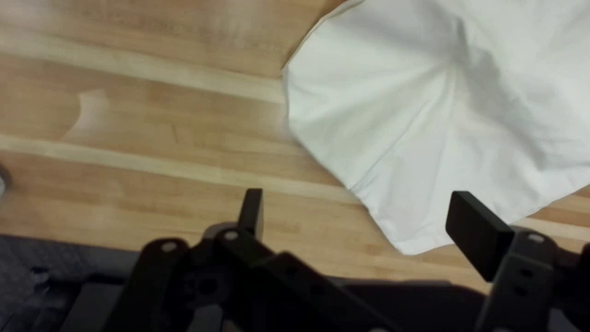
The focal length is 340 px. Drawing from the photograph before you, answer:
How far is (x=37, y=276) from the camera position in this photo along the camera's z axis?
2190mm

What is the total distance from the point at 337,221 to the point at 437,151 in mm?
168

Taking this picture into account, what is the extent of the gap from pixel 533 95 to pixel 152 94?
401 mm

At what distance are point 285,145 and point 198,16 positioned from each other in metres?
0.16

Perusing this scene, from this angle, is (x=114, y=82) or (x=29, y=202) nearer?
(x=114, y=82)

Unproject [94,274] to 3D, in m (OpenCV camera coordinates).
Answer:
(-1.293, 0.694, 2.180)

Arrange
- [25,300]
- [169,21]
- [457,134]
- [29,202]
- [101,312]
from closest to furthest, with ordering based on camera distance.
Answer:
[169,21]
[457,134]
[29,202]
[101,312]
[25,300]

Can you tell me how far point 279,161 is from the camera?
41.6cm

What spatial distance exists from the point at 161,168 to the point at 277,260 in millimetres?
370

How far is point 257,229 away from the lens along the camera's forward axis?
5.24 inches

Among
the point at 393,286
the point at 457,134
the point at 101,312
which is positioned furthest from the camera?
the point at 101,312

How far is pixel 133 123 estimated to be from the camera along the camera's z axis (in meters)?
0.38

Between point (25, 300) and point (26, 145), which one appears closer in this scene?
point (26, 145)

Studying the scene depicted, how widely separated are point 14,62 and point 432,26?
39.8 centimetres

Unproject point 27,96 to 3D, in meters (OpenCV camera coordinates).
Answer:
(-0.283, -0.075, 0.358)

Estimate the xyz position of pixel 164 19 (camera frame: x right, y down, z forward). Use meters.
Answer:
(-0.120, -0.135, 0.310)

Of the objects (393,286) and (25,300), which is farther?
(25,300)

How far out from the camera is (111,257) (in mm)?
2071

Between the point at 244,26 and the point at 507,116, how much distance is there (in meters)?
0.28

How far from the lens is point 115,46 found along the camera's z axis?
0.33 metres

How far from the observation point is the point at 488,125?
0.38 metres

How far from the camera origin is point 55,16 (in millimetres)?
307

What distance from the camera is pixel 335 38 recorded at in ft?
1.05
